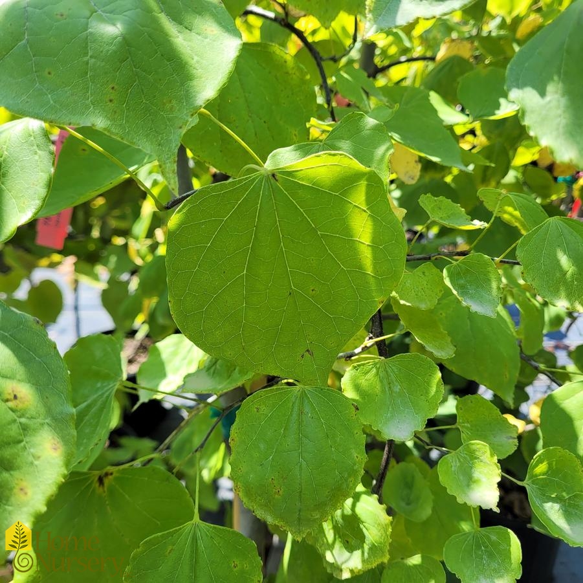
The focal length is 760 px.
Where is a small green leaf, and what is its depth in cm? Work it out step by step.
Pixel: (285, 264)
Edge pixels: (176, 322), (389, 206)
Apparent size = √((389 − 176)² + (322 − 206)²) = 243 px
True size ≈ 8.7 cm
Depth = focal length × true size ÷ apparent size = 760 × 8.7 ÷ 243 = 27.2 cm
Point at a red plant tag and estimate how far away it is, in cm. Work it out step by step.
Pixel: (57, 221)
Edge pixels: (52, 248), (63, 129)
Apparent size = √((63 − 52)² + (248 − 129)²) = 120 px
True size ≈ 9.1 cm
Depth = focal length × true size ÷ apparent size = 760 × 9.1 ÷ 120 = 57.6 cm
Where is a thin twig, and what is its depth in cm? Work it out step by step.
Pixel: (390, 442)
Edge pixels: (378, 310), (380, 503)
Apparent size = √((380 − 378)² + (503 − 310)²) = 193 px
True size ≈ 8.3 cm
Depth = focal length × true size ÷ apparent size = 760 × 8.3 ÷ 193 = 32.7 cm
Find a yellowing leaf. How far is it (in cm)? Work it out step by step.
Pixel: (406, 164)
Edge pixels: (395, 142), (414, 183)
Apparent size = √((414 − 395)² + (183 − 142)²) = 45 px
True size ≈ 2.4 cm
Depth = focal length × true size ÷ apparent size = 760 × 2.4 ÷ 45 = 40.5 cm
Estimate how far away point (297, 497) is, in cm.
28.5
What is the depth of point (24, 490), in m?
0.25
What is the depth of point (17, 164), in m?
0.29
